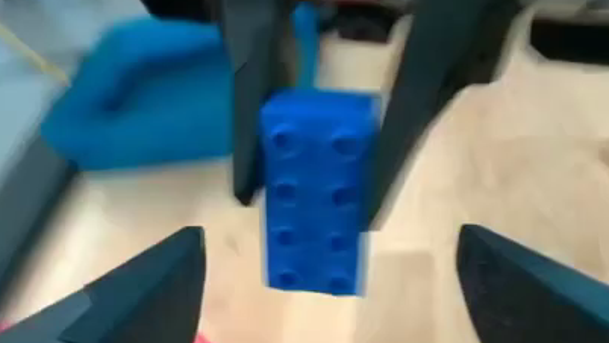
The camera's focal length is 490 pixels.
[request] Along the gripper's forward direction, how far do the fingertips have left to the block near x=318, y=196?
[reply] 3.7 cm
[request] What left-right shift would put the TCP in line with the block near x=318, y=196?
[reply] 0.1 cm to the left
